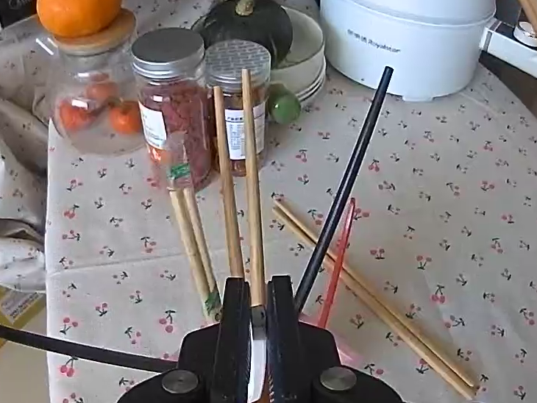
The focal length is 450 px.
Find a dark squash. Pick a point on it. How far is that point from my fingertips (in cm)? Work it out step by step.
Where the fingertips would meet: at (257, 294), depth ≈ 13.1 cm
Dark squash: at (262, 20), depth ≈ 45.8 cm
Forward = object depth - fingertip depth = 45.8 - 13.1 = 32.7 cm
Right of the fingertips ≈ 0.4 cm
Down from the fingertips ≈ -20.0 cm
Total distance = √(forward² + right² + down²) = √(32.7² + 0.4² + (-20.0)²) = 38.3 cm
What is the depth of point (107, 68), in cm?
40.9
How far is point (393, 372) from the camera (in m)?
0.306
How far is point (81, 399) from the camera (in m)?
0.287
